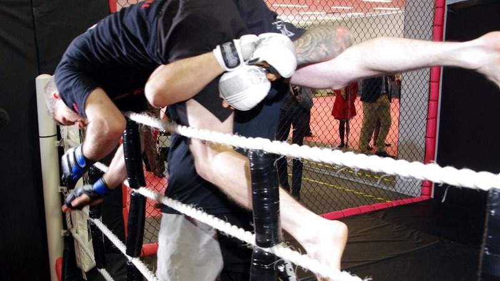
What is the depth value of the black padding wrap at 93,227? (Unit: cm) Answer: 383.6 centimetres
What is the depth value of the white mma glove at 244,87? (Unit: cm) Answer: 255.4 centimetres
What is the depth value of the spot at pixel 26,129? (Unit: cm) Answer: 432.2 centimetres
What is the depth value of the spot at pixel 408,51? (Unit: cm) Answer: 257.6 centimetres
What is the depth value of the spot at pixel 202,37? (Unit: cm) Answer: 261.7 centimetres
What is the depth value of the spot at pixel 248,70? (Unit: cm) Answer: 256.4 centimetres
